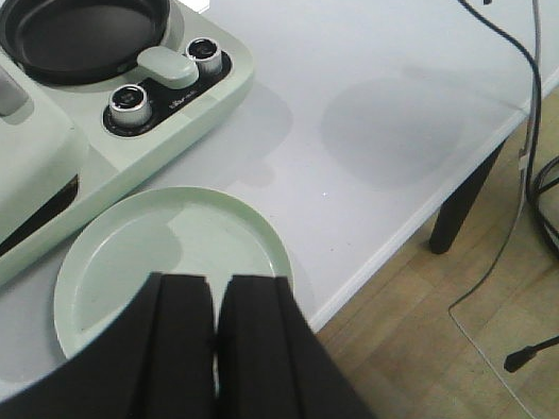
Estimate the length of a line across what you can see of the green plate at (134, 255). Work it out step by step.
True size ≈ 17.6 cm
Opposite edges: (55, 288), (273, 229)
Apparent size = √((273 - 55)² + (288 - 229)²) = 226 px
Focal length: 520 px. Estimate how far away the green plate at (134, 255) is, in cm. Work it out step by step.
Distance = focal length · true size / apparent size = 520 · 17.6 / 226 = 40.5 cm
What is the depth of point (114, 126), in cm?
43.6
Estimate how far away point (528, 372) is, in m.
1.125
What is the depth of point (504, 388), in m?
1.111
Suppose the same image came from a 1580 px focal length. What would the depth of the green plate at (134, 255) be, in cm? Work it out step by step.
Distance = focal length · true size / apparent size = 1580 · 17.6 / 226 = 123.0 cm
